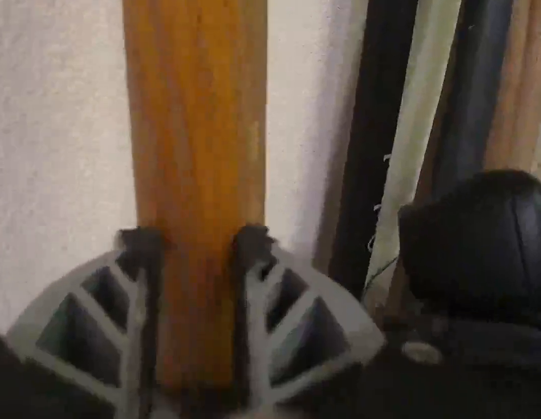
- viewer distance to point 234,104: 4.6 inches
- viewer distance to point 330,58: 12.3 inches
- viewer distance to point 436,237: 5.3 inches
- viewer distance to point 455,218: 5.2 inches
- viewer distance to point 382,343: 3.6 inches
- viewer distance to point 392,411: 2.9 inches
